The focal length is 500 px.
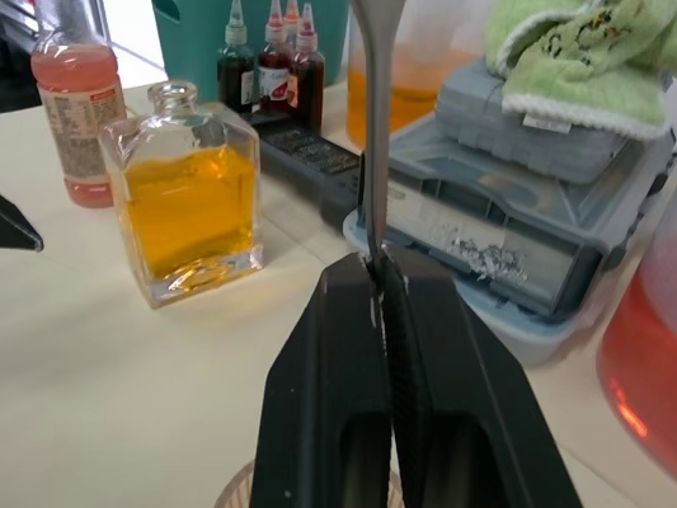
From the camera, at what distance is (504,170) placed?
32.9 centimetres

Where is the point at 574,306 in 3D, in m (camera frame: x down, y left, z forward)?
(0.032, -0.142, 0.303)

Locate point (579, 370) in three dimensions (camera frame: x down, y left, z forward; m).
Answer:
(0.074, -0.154, 0.323)

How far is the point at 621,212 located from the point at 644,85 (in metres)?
0.083

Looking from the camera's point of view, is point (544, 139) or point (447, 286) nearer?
point (447, 286)

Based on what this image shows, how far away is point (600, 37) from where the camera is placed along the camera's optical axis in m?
0.285

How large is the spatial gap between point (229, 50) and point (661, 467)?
1.581 feet

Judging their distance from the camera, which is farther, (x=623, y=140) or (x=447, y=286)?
(x=623, y=140)

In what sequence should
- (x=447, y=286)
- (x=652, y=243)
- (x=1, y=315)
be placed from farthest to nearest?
1. (x=1, y=315)
2. (x=652, y=243)
3. (x=447, y=286)

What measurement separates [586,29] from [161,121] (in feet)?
0.843

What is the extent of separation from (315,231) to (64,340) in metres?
0.204

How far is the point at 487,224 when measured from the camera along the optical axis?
0.309 m

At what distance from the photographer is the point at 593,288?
0.301 m

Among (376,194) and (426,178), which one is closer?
(376,194)

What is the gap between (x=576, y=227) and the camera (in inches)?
11.08

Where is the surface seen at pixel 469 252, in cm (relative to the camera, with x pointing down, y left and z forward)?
(-0.1, -8.4, 32.5)

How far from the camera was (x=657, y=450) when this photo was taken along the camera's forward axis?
0.878 feet

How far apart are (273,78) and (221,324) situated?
296 millimetres

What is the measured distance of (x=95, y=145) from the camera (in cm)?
38.9

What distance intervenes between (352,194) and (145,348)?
19.1 centimetres

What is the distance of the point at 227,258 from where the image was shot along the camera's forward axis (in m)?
0.354

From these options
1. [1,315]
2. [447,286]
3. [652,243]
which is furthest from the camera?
[1,315]

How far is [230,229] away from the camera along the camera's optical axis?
342 millimetres
